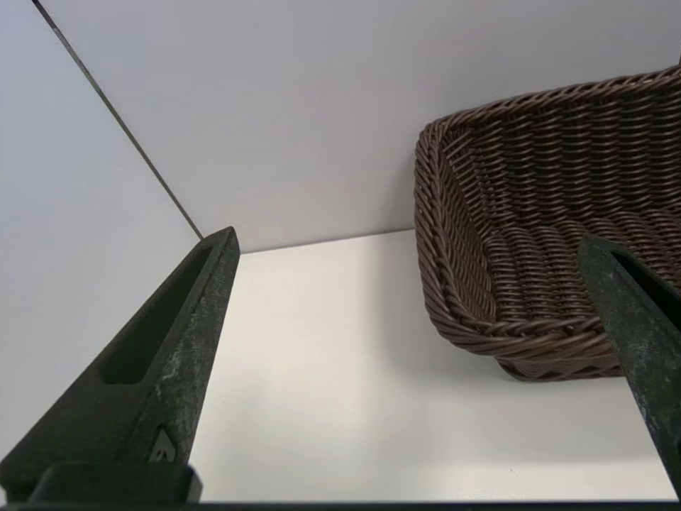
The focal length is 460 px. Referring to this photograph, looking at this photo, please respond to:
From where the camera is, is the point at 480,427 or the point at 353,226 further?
the point at 353,226

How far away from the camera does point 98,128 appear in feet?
1.180

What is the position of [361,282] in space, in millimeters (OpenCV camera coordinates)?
(19, 23, 393)

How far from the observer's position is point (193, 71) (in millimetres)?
339

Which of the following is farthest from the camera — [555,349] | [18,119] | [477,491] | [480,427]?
[18,119]

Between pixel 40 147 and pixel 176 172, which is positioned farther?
pixel 176 172

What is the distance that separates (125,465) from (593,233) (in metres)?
0.353

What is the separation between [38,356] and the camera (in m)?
0.289

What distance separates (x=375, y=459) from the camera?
283mm

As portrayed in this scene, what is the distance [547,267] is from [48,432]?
32.2 cm

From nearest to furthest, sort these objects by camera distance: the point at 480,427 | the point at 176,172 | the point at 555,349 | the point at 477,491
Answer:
1. the point at 555,349
2. the point at 477,491
3. the point at 480,427
4. the point at 176,172

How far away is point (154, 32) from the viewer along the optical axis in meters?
0.322

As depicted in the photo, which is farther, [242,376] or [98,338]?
[242,376]

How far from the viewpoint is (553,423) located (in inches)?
10.30

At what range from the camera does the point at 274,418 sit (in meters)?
0.327

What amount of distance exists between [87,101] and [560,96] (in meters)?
0.343

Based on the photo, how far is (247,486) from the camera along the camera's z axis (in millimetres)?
298

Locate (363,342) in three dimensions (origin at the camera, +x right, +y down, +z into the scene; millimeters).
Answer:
(18, 66, 348)

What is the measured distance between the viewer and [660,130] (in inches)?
11.91

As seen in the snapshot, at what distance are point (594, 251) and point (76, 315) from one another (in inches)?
12.69

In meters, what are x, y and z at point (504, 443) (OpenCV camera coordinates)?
(0.097, 0.111, 0.264)

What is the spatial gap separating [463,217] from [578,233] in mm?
92

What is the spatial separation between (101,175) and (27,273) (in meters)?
0.099
